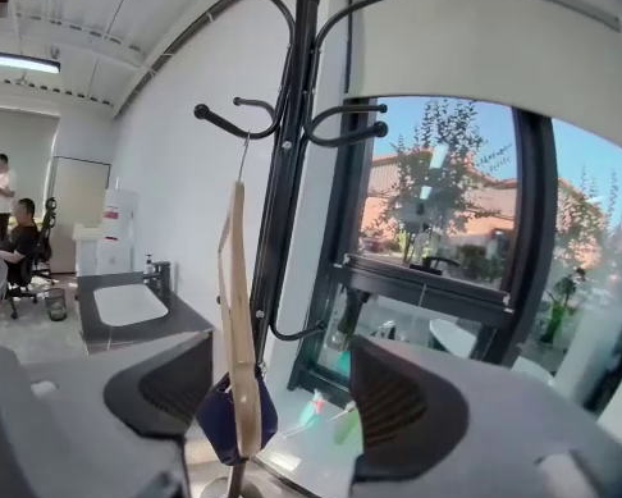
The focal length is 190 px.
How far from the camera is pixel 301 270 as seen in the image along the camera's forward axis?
666 mm

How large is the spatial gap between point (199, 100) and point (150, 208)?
788mm

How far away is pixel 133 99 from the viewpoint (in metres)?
1.605

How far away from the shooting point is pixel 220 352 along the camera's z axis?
708 millimetres

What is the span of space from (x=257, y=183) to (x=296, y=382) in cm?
90.9

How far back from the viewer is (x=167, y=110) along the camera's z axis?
0.976 m

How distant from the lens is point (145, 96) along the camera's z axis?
4.332 feet

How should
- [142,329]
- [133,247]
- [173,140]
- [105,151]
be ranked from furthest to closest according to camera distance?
[105,151] > [133,247] > [173,140] > [142,329]

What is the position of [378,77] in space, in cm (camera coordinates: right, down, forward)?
(28.3, -64.1, 58.0)

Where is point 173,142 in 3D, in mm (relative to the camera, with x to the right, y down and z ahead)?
(-820, -654, 891)

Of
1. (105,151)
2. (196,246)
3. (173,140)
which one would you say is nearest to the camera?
(196,246)

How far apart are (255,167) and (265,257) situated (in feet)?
1.555

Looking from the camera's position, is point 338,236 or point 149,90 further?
point 149,90

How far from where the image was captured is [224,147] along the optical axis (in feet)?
2.219

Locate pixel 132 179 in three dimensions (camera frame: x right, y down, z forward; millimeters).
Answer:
(-1659, -651, 1281)

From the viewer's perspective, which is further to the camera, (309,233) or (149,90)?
(149,90)

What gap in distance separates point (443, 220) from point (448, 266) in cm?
16.0

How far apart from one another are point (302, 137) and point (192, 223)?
29.74 inches

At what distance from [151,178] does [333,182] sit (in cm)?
127.0

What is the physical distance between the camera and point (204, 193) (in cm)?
73.8

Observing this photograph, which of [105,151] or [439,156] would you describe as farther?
[105,151]

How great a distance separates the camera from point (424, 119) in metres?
0.615

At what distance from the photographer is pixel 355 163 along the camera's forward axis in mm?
719
